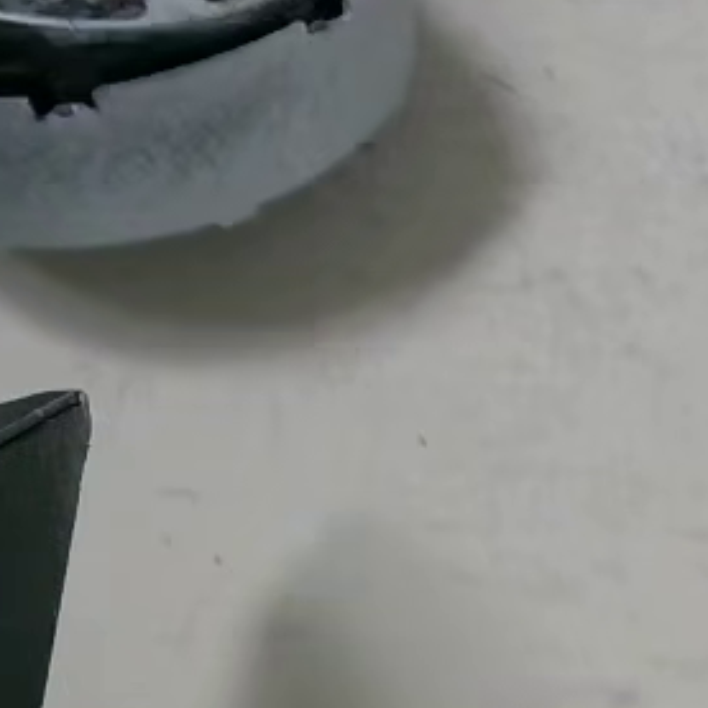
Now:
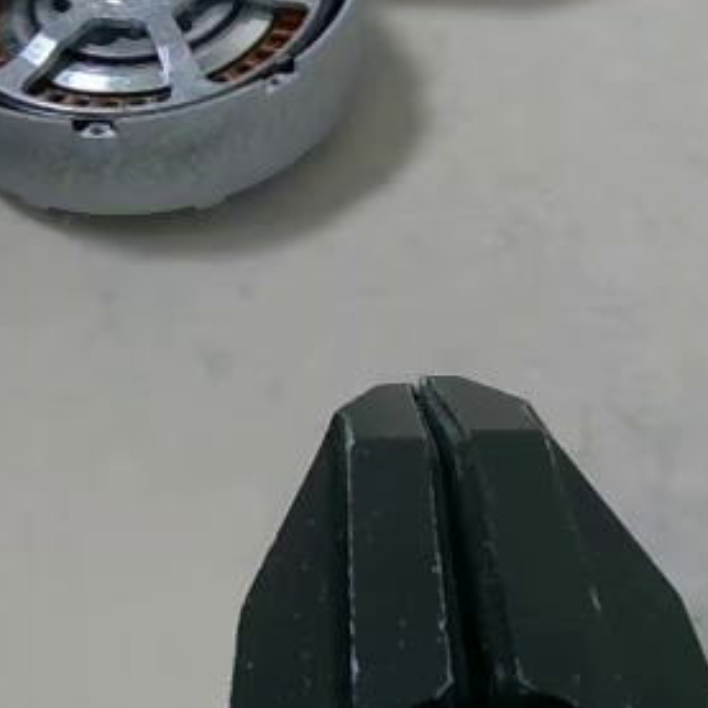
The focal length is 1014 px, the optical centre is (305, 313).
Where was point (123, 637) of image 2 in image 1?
out of view
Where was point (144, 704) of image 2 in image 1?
out of view
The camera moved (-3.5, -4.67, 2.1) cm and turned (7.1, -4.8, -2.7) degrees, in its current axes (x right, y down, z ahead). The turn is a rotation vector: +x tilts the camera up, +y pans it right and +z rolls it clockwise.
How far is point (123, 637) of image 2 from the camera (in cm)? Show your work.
Match in image 1: out of view, so can't triangulate
Depth by eye ≈ 14.9 cm
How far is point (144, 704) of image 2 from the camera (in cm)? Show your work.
Match in image 1: out of view, so can't triangulate
Depth by eye ≈ 14.3 cm
